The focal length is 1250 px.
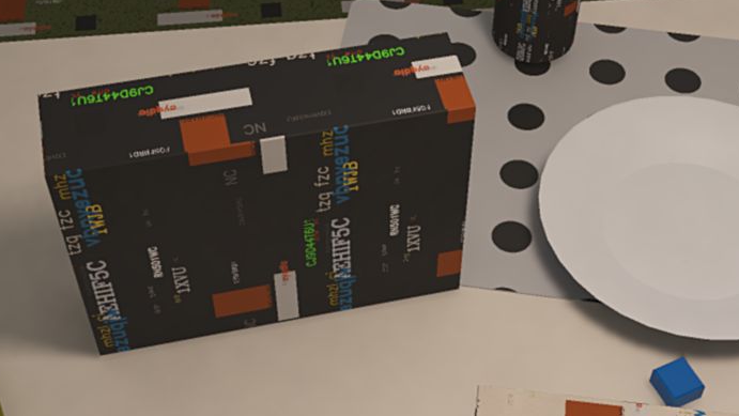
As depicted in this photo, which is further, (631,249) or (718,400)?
(631,249)

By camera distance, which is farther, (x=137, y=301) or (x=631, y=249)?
(x=631, y=249)

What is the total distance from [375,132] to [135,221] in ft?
0.442

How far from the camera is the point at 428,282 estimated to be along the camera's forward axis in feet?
2.496

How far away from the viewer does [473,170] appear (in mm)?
837

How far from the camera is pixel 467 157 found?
0.679m

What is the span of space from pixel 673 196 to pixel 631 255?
59mm

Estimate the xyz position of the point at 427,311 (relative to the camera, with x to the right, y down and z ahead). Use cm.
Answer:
(3.5, 6.3, 76.5)

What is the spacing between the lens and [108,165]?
0.623m

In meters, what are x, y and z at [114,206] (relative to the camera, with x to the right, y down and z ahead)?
(-0.131, -0.001, 0.647)

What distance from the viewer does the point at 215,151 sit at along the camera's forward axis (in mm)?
632

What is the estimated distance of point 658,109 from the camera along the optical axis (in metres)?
0.844

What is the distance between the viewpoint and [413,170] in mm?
677

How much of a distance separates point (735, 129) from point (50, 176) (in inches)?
18.03

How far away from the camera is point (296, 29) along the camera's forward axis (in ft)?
3.041

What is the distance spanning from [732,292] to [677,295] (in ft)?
0.112
